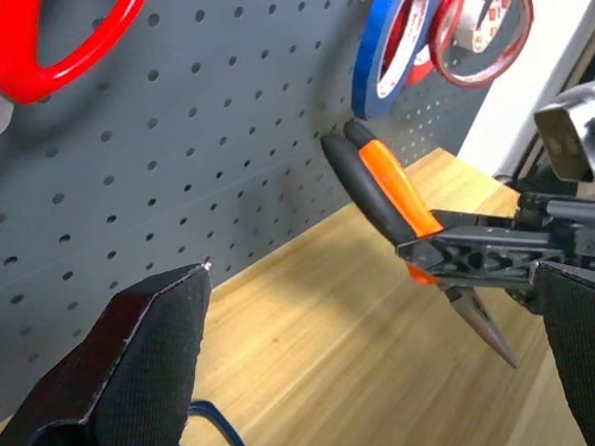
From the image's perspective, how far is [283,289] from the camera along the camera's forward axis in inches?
14.65

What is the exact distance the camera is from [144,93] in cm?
21.8

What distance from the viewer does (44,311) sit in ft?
0.812

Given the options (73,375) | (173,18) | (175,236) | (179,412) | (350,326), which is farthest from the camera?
(350,326)

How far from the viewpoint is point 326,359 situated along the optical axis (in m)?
0.328

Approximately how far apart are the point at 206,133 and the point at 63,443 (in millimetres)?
221

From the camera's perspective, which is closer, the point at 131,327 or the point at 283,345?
the point at 131,327

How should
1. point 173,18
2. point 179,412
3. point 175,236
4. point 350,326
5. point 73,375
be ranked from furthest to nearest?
point 350,326 → point 175,236 → point 173,18 → point 179,412 → point 73,375

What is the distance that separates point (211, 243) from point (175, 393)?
24.9 cm

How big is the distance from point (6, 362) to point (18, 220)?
9.0cm

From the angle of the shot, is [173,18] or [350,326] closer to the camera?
[173,18]

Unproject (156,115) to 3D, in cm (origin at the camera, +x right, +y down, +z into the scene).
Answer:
(-6.8, -5.2, 23.1)

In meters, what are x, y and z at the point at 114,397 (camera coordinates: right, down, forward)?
(-0.025, 0.024, 0.063)

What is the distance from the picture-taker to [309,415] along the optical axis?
29.4 cm

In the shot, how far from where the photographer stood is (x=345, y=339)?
13.58 inches

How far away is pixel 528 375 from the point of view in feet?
1.151

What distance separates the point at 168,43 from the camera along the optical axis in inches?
8.37

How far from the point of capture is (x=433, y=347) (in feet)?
1.162

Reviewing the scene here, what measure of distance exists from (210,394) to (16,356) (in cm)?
10.9

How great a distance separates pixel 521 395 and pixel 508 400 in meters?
0.014

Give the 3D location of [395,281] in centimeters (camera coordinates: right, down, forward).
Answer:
(8.6, 5.1, 40.3)

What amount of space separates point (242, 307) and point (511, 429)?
21.2 cm

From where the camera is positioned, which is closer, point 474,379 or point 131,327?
point 131,327
